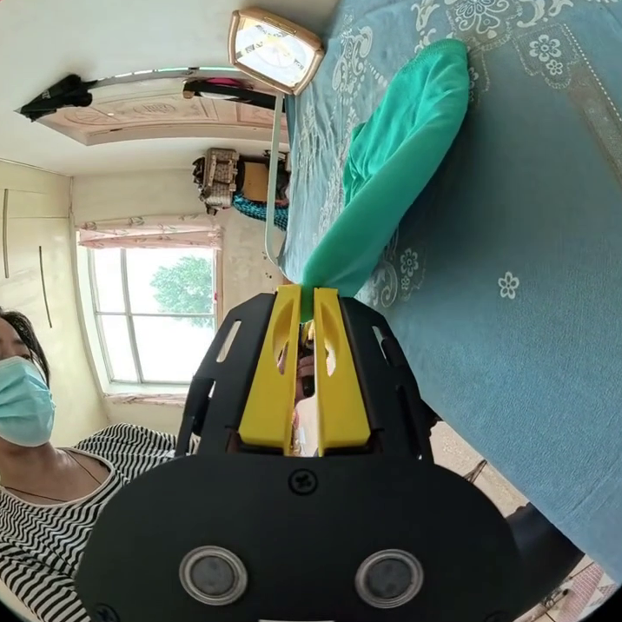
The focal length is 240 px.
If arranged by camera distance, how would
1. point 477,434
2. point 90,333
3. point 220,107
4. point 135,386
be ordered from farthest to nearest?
point 135,386, point 90,333, point 220,107, point 477,434

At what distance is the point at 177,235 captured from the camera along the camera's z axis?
297.8cm

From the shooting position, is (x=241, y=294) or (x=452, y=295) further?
(x=241, y=294)

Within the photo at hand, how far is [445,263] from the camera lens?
0.887ft

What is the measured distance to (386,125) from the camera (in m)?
0.318

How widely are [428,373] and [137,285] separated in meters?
4.129

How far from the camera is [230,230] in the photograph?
3169 millimetres

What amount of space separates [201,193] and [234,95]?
1415mm

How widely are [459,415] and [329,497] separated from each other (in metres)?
0.272

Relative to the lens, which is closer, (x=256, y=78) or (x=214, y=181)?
(x=256, y=78)

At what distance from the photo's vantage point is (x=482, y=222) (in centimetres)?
21.1

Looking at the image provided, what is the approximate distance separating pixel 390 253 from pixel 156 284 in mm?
3875

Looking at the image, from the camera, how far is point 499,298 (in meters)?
0.201

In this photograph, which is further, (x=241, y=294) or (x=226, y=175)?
(x=241, y=294)

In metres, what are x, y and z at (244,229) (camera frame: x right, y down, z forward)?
(-0.932, -1.133, 3.215)

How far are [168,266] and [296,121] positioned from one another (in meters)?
3.124

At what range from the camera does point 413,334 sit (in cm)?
32.7

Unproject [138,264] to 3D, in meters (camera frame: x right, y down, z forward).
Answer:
(-2.638, -0.677, 3.123)

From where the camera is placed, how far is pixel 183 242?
2991 millimetres

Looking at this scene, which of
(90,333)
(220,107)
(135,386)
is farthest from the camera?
(135,386)

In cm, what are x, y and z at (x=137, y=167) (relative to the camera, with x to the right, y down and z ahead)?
(-232.3, -188.8, 239.7)

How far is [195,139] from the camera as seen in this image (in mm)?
1793

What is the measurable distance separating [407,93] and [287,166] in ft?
7.810
